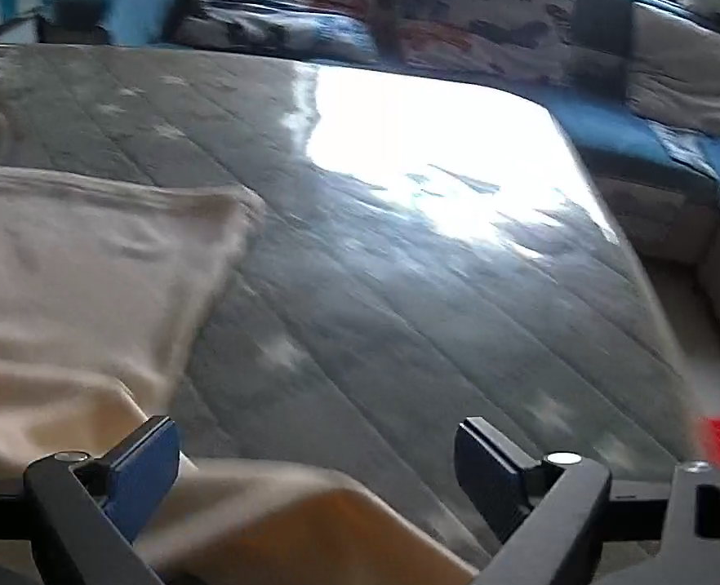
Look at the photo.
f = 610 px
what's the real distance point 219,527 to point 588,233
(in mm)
about 351 mm
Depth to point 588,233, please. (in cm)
about 41.3 cm
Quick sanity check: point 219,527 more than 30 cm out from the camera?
no
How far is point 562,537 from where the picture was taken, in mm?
about 71 mm
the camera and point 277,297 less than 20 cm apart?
no
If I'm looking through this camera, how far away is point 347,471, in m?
about 0.235 m
